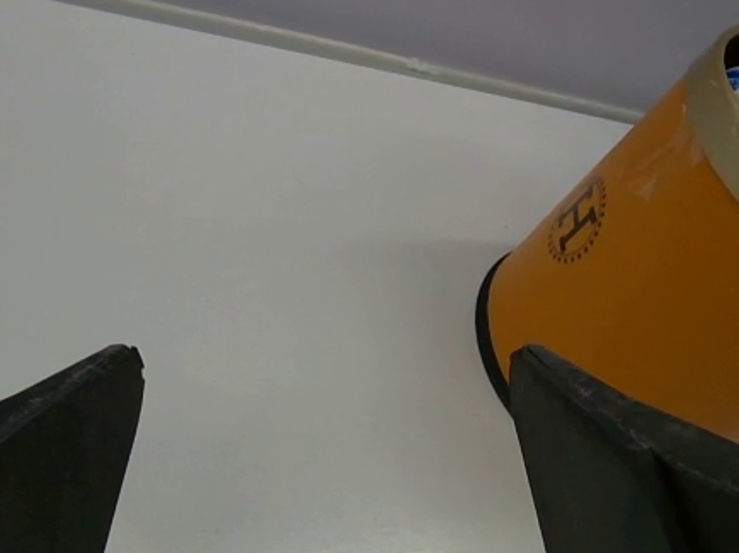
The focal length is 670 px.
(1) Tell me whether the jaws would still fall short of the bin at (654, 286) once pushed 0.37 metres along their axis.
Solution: No.
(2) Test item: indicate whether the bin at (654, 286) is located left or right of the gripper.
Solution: Right.
